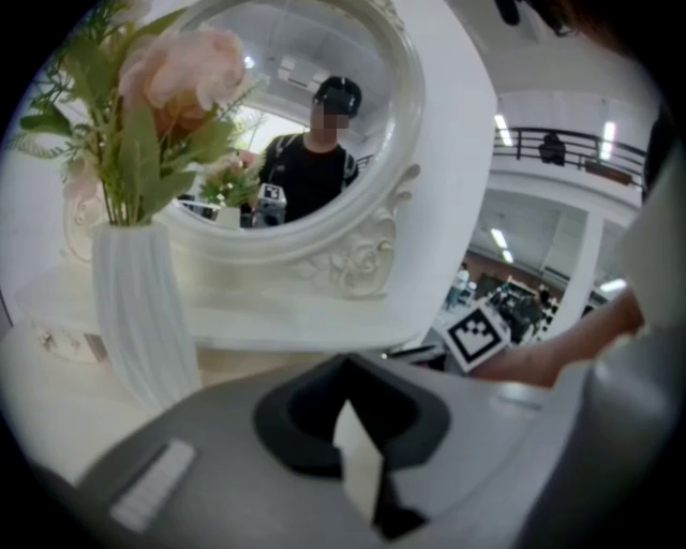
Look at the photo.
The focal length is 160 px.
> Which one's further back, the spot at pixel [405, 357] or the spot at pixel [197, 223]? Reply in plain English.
Out of the spot at pixel [405, 357] and the spot at pixel [197, 223], the one further from the camera is the spot at pixel [405, 357].
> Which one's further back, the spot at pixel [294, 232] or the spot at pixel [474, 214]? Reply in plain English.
Out of the spot at pixel [294, 232] and the spot at pixel [474, 214], the one further from the camera is the spot at pixel [474, 214].
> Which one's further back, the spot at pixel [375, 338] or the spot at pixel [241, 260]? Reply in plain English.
Out of the spot at pixel [375, 338] and the spot at pixel [241, 260], the one further from the camera is the spot at pixel [375, 338].
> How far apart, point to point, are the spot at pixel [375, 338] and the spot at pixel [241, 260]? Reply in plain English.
Going straight from the spot at pixel [375, 338] to the spot at pixel [241, 260] covers 23.8 cm.
